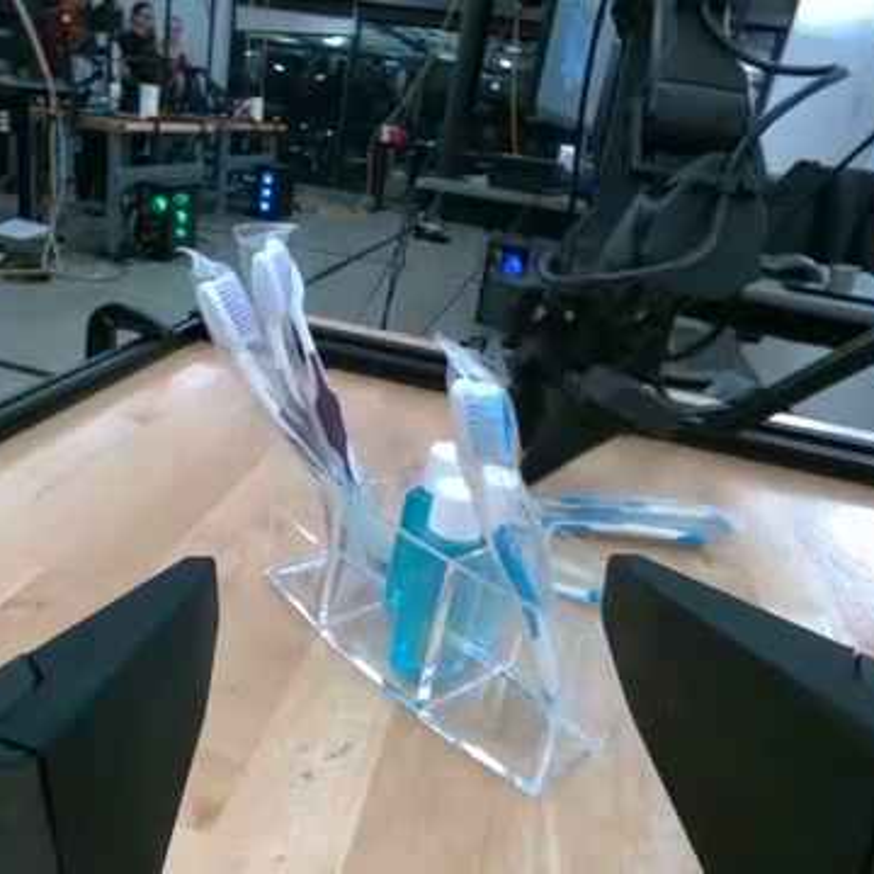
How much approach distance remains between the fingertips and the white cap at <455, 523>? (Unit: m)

About 0.211 m, forward only.

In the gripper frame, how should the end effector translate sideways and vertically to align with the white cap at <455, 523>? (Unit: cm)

The gripper should go 4.1 cm right and 9.2 cm down.

